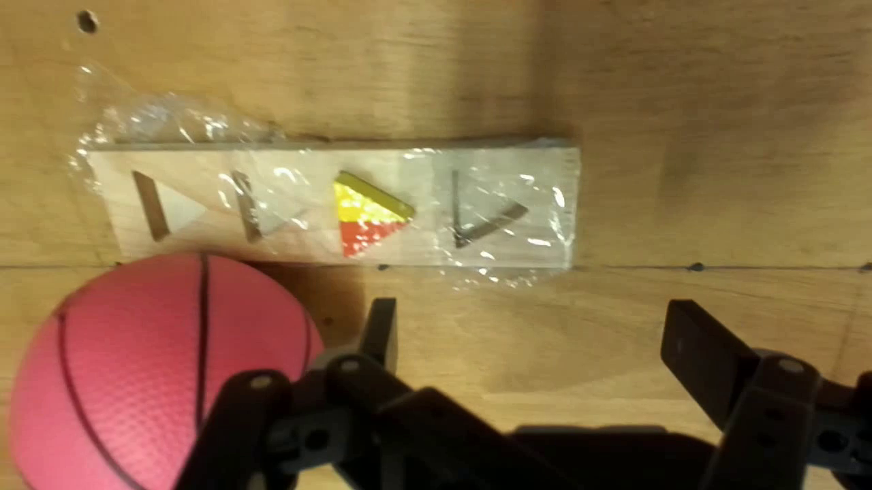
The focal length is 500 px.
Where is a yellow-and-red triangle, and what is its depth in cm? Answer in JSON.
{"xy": [368, 217], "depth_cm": 20.5}
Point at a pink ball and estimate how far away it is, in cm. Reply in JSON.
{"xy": [136, 353], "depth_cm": 17.2}
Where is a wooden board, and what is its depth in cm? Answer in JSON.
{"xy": [317, 239], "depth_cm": 22.7}
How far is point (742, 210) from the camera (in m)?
0.211
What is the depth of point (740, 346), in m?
0.128
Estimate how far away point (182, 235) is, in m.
0.236
